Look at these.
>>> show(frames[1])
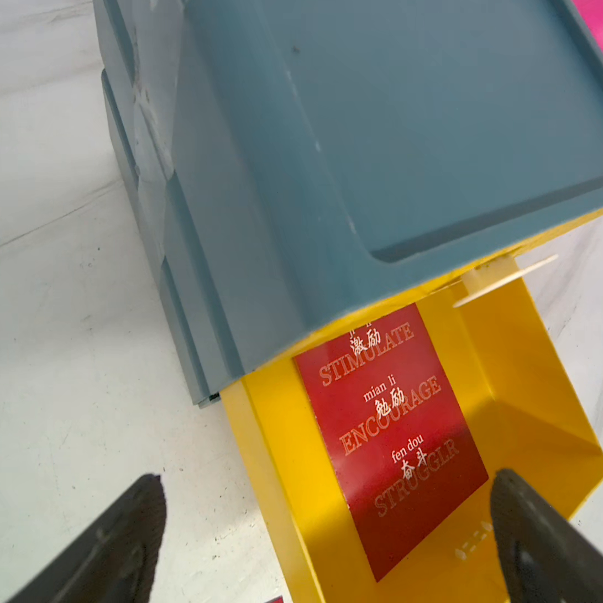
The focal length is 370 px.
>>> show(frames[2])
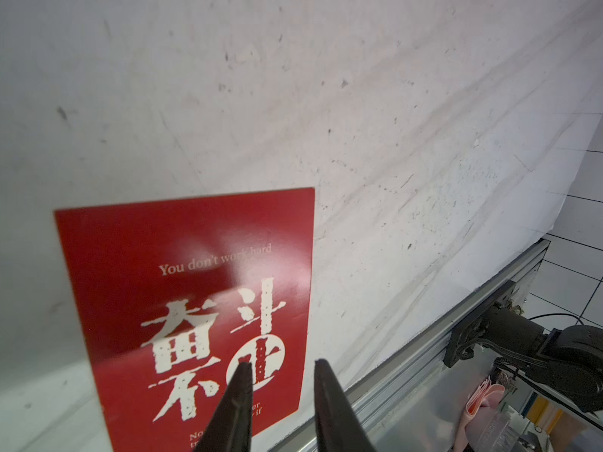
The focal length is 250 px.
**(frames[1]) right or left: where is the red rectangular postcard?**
right

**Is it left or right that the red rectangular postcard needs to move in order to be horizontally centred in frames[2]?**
right

